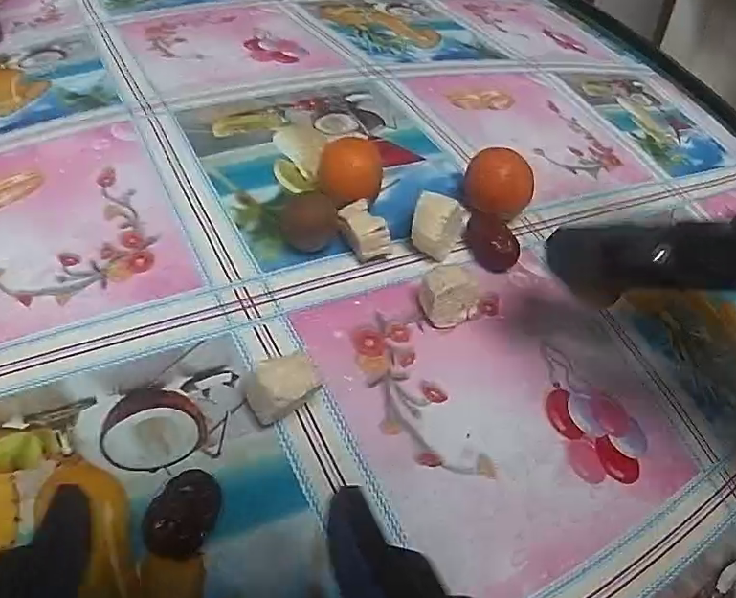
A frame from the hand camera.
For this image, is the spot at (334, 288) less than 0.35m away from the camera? Yep.
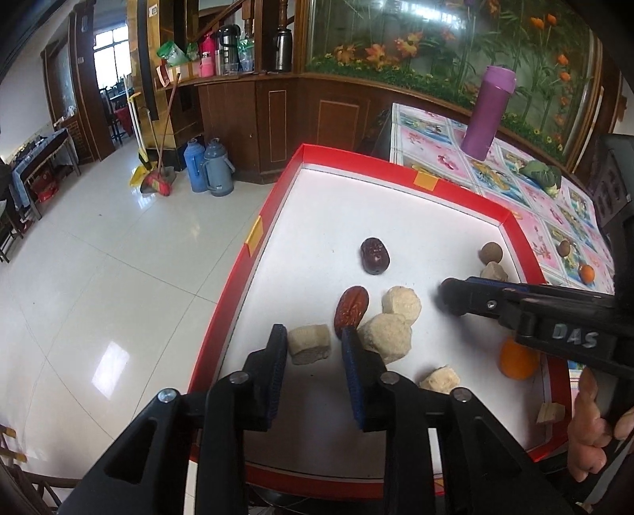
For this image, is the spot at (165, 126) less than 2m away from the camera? Yep.
